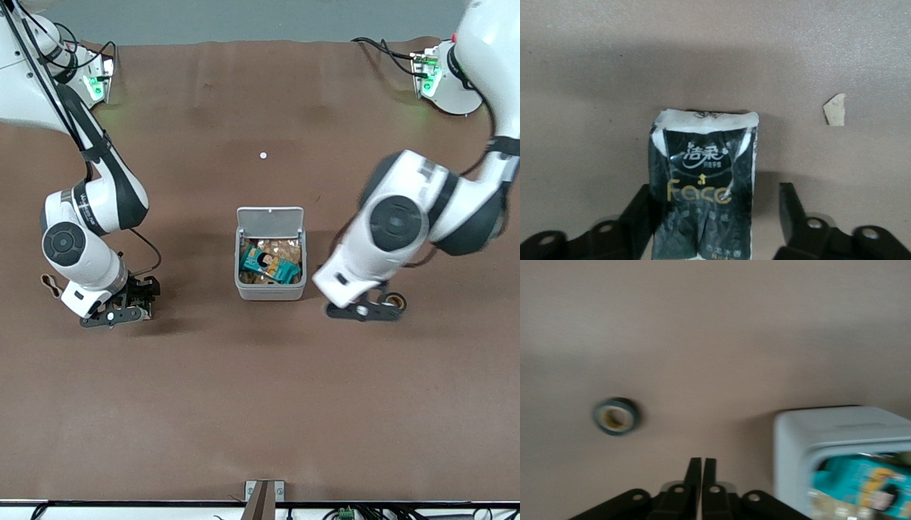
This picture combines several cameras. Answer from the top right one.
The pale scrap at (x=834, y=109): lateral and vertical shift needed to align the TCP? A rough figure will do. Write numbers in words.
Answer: Right six centimetres; up five centimetres.
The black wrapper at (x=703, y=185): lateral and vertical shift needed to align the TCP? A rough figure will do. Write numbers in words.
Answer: Left zero centimetres; up two centimetres.
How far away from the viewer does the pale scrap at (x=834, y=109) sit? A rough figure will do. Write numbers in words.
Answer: Sixteen centimetres.
